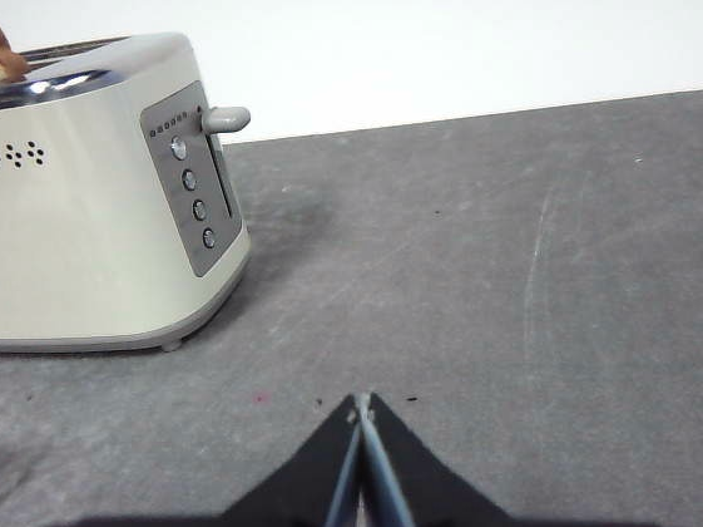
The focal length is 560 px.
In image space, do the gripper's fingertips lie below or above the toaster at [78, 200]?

Below.

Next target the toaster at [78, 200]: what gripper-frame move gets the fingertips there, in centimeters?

15.9 cm left, 0.9 cm up and 21.1 cm forward.

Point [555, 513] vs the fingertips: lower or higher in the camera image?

Lower.

